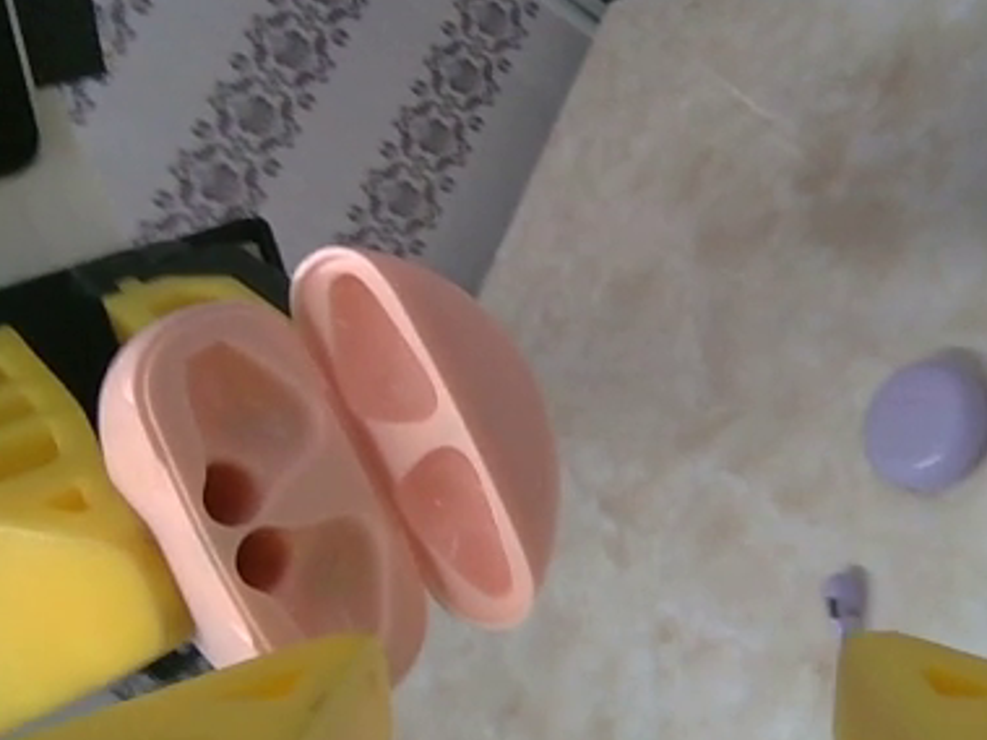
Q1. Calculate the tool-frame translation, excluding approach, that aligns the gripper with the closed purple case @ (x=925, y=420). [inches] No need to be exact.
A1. It's 5 inches right and 5 inches down in the gripper's frame.

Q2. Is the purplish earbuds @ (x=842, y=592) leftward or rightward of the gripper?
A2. Right, I think.

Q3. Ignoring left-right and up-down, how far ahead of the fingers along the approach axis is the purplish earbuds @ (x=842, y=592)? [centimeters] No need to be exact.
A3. Looks like 22 centimeters.

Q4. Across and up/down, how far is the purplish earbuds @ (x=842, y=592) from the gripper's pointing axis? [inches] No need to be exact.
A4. Aligning the claw with the purplish earbuds @ (x=842, y=592) in gripper coordinates takes 3 inches right and 7 inches down.

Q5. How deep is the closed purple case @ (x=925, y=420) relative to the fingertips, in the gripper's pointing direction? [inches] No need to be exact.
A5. 10 inches ahead.

